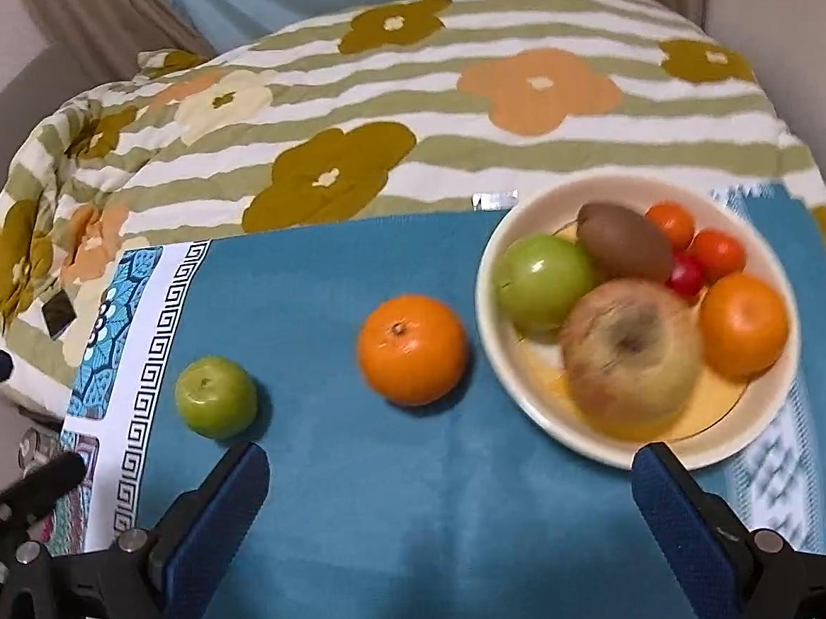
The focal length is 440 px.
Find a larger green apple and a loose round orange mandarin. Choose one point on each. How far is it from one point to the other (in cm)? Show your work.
Larger green apple: at (541, 280), depth: about 21.8 cm
Loose round orange mandarin: at (411, 350), depth: about 21.7 cm
Gap in the image plane: about 7.5 cm
Depth gap = 21.8 - 21.7 = 0.1 cm
Total distance = sqrt(gap in the image plane^2 + depth gap^2) = sqrt(7.5^2 + 0.1^2) = 7.5 cm
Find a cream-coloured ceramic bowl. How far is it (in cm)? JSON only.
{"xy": [595, 443], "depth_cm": 19.0}
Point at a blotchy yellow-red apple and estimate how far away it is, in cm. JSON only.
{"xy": [629, 361], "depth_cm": 17.8}
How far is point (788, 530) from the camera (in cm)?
17.3
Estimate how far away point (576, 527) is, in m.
0.202
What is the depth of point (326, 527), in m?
0.221
